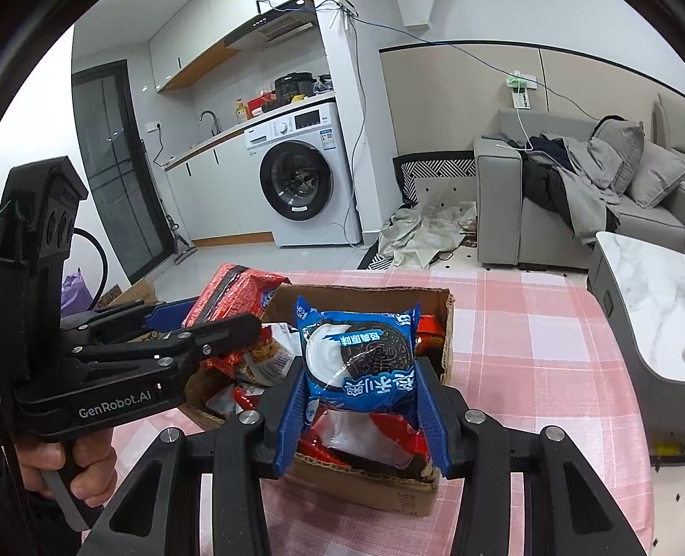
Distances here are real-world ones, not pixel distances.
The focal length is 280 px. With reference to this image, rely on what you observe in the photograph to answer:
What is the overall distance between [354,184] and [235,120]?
5.873 ft

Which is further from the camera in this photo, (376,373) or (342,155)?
(342,155)

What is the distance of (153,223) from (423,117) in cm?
274.2

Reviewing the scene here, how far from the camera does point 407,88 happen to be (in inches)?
67.19

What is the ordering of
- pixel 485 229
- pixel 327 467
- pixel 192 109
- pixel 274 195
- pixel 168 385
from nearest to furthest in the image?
pixel 168 385 → pixel 327 467 → pixel 485 229 → pixel 274 195 → pixel 192 109

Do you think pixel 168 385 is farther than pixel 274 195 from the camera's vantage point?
No

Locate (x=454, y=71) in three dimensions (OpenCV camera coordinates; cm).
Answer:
(77.9, -154.0, 148.8)

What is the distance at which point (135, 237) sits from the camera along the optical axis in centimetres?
222.5

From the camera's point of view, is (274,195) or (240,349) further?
(274,195)

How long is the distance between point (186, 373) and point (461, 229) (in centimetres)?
183.7

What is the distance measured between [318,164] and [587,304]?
1.526 m

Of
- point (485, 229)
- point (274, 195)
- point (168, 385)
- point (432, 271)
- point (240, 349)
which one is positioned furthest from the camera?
point (274, 195)

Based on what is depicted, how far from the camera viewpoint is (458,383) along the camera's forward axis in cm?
26.2

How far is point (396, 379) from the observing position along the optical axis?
102mm

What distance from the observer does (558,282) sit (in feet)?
1.157

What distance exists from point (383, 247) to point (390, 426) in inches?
59.61

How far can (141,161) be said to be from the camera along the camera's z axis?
2.109 m

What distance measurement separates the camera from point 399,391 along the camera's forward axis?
10.0cm

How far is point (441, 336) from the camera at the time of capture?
21.7cm

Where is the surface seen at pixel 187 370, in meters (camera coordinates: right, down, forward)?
(-0.074, 0.042, 0.112)

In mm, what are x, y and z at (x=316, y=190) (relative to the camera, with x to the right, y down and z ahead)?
(-164, -544, 1655)

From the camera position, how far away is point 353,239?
1795mm

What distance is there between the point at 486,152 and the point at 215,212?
229.1 centimetres
